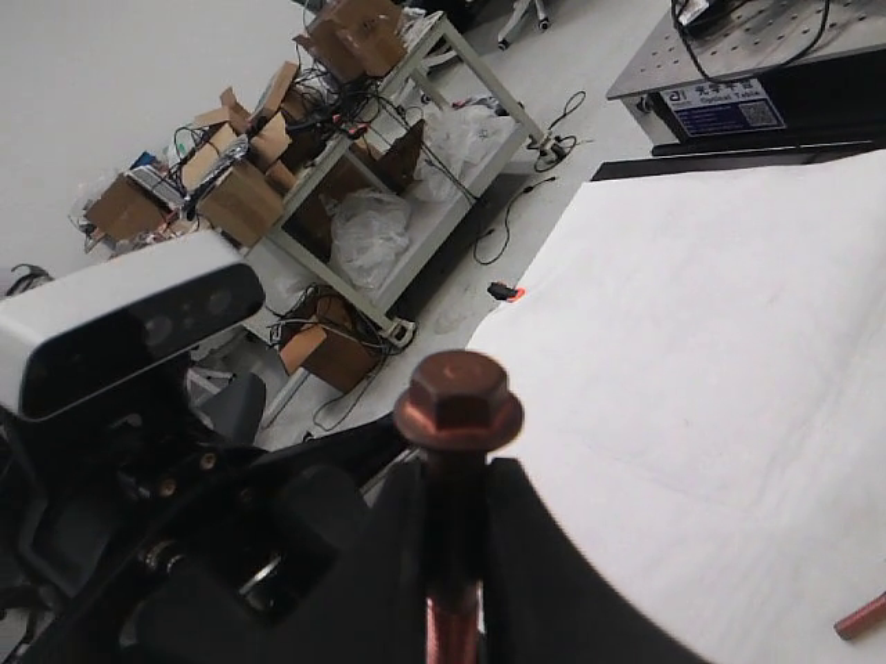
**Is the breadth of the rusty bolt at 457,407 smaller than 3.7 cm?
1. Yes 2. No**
1

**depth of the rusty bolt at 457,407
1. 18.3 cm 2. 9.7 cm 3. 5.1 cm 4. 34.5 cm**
2

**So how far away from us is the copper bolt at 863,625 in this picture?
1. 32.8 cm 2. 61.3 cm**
1

